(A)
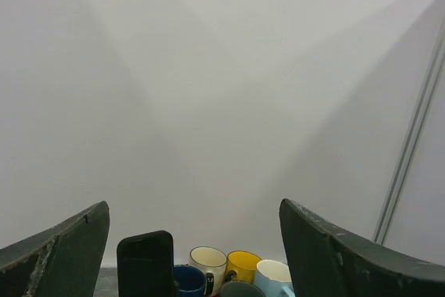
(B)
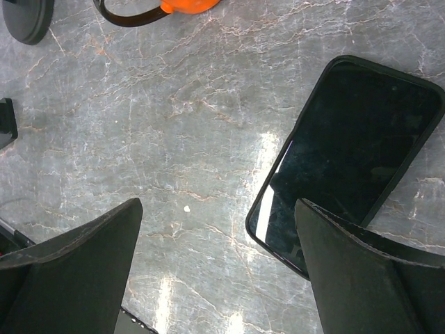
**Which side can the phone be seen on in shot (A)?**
Left.

